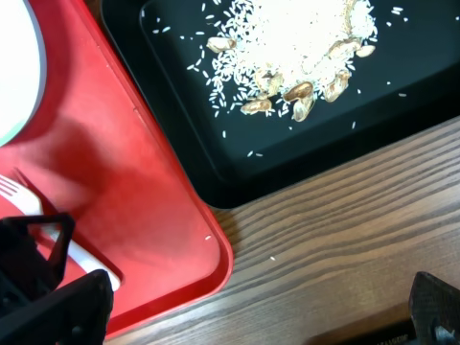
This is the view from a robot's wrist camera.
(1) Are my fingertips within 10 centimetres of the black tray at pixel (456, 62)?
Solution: no
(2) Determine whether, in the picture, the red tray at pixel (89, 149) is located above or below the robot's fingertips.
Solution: above
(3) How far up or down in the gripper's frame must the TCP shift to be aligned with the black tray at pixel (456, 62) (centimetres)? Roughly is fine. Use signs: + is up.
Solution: 5
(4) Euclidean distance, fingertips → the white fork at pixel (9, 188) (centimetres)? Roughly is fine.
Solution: 32
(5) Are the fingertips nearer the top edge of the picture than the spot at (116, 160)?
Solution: no
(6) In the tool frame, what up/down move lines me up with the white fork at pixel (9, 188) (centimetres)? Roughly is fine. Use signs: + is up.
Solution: -7
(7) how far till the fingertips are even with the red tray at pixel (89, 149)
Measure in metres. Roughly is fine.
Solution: 0.20
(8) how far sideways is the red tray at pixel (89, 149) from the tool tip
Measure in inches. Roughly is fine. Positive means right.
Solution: -6
